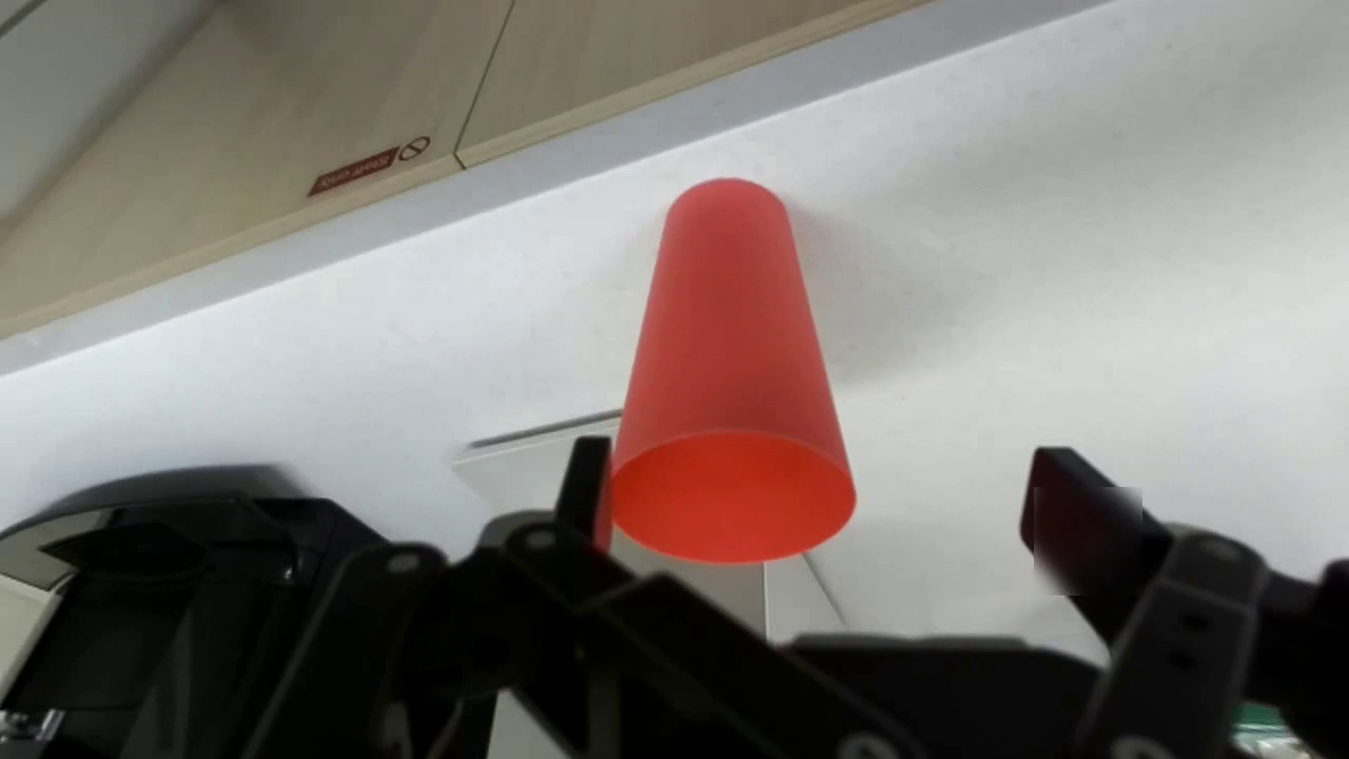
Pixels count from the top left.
Q1. How wide is the orange cup, for grasping purposes?
A1. 68 millimeters

Q2. For this image, determine the depth of the orange cup.
A2. 280 millimeters

